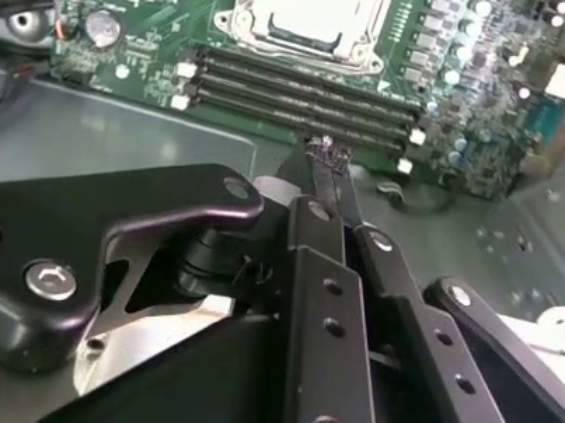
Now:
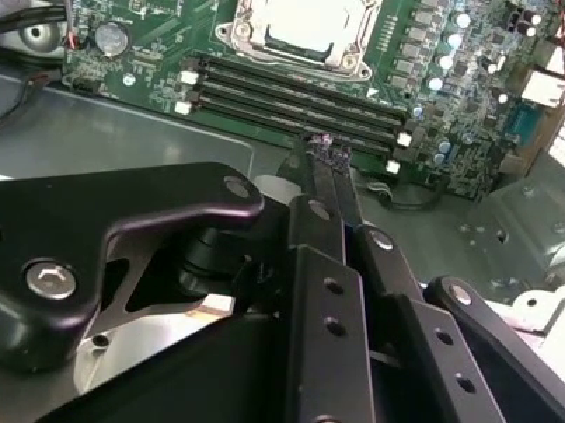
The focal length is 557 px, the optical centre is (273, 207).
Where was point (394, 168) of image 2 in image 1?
[406, 167]
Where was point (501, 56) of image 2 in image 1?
[523, 47]
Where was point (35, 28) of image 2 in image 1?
[22, 16]
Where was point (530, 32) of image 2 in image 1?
[556, 22]
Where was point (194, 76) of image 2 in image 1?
[192, 68]
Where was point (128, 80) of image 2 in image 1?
[121, 72]
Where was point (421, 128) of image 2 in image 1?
[435, 124]
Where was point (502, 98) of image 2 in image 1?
[524, 93]
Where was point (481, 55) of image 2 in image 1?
[501, 46]
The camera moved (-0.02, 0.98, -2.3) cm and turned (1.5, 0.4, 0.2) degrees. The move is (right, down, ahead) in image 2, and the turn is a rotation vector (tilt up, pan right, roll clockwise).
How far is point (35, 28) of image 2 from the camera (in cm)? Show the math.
Match in image 1: (22, 16)
Lens distortion: small
Without the rotation = (22, 16) rotated by (-1.5, -0.4, -0.2) degrees = (19, 32)
Disparity in x = 19 − 35 = -16 px
Pixels from centre = 19 − 273 = -254 px
Depth = (focal length × move right − pixels from centre × move ahead) / disparity = (557 × (-0.02) − (-254) × (-2.3)) / (-16) = (-11.14 − 584.2) / (-16) = -595.34 / (-16) = 37.2 cm
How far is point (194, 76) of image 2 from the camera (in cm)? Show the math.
Match in image 1: (192, 68)
Lens distortion: small
Without the rotation = (192, 68) rotated by (-1.5, -0.4, -0.2) degrees = (188, 84)
Disparity in y = 84 − 76 = 8 px, too small to triangulate
Depth by eye ≈ 34.5 cm
